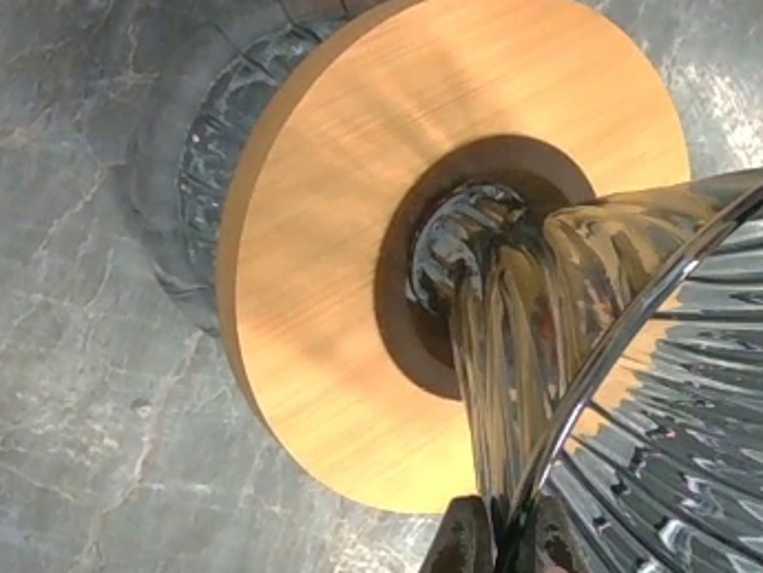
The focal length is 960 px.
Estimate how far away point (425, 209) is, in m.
0.20
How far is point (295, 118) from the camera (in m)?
0.17
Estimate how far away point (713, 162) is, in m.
0.40
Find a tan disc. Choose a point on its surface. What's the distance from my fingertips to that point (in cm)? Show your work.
Where the fingertips would meet: at (506, 514), depth ~ 14.9 cm
Tan disc: at (481, 82), depth ~ 19.3 cm
Ahead = object depth - fingertip depth = 19.3 - 14.9 = 4.4 cm
Right of the fingertips ~ -0.6 cm
Down from the fingertips ~ -8.2 cm
Total distance = sqrt(ahead**2 + right**2 + down**2) = sqrt(4.4**2 + (-0.6)**2 + (-8.2)**2) = 9.3 cm
